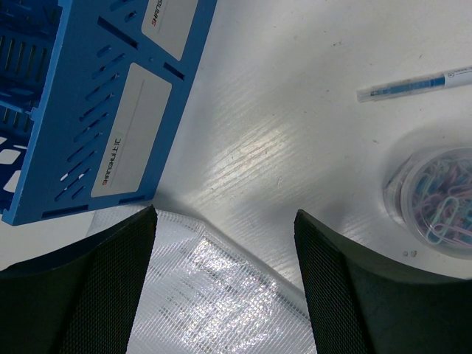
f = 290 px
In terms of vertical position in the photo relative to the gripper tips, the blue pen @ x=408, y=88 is further up.
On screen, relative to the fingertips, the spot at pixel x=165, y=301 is lower.
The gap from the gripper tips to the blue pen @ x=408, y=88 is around 16 cm.
